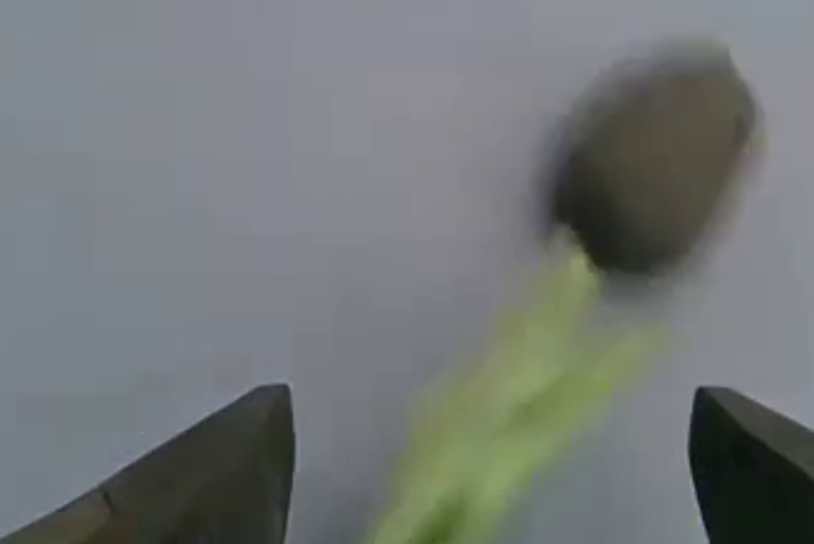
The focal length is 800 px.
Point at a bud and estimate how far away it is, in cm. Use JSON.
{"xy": [653, 155], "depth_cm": 16.3}
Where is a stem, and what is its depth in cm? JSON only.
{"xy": [450, 505], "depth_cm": 15.8}
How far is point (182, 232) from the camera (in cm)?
19.0
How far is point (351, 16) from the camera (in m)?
0.194
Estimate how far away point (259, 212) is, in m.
0.189
